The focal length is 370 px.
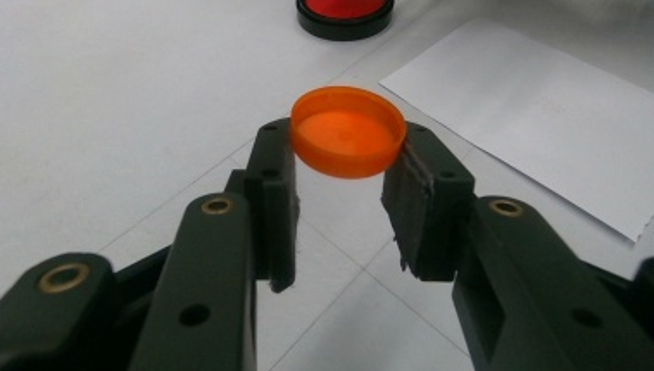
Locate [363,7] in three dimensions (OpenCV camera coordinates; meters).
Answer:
(0.024, -0.120, 0.253)

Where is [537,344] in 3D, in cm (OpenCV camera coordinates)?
(3.1, 2.3, 5.5)

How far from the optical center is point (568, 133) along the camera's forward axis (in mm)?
199

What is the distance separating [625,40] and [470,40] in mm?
98

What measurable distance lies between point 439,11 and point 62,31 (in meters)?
0.272

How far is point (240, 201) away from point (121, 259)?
0.356 feet

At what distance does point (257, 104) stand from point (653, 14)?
0.276 m

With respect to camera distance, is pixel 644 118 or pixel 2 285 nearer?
pixel 2 285

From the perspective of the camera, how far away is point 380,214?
0.562 ft

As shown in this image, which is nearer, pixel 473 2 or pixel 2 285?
pixel 2 285

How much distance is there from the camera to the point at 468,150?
0.634 ft

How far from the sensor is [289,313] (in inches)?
5.71

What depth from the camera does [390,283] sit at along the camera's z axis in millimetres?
152

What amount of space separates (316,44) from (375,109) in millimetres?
149

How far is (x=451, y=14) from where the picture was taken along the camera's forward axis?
0.267m

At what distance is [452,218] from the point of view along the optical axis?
0.286ft

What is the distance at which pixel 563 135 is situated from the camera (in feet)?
0.651

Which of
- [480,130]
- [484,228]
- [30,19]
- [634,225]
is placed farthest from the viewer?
[30,19]

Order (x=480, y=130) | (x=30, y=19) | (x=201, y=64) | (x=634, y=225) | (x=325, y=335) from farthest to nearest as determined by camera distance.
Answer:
(x=30, y=19), (x=201, y=64), (x=480, y=130), (x=634, y=225), (x=325, y=335)

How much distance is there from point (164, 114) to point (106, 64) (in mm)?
71

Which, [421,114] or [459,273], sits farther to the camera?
[421,114]

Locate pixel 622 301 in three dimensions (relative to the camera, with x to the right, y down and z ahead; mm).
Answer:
(54, 21, 69)

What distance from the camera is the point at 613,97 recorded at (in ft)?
0.705
